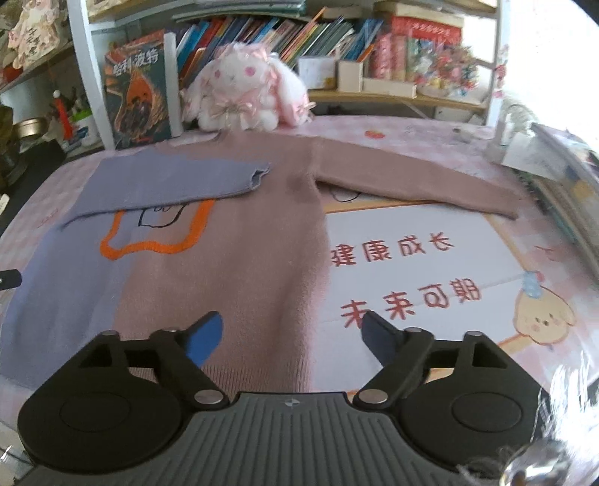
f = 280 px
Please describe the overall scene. A sweater in dusty pink and grey-blue lies on a table with a checked covering, with one sleeve folded across its body and the other extended to the side. A mat printed with Chinese characters lies partly beneath it. Behind it are a white plush toy and a shelf filled with books, and a black gripper is visible at the bottom edge.
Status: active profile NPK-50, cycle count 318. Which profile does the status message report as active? The active profile is NPK-50.
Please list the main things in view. Sweater, plush toy, books, shelf, printed mat, table
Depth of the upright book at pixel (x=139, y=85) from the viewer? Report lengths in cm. 41.9
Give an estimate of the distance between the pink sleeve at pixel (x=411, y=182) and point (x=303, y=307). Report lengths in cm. 22.4
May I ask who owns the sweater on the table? The photo cannot show its owner.
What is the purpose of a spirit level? A spirit level is used to check whether a surface is truly horizontal or vertical.
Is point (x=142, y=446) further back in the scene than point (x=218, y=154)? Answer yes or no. no
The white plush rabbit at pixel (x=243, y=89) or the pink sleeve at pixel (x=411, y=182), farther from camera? white plush rabbit
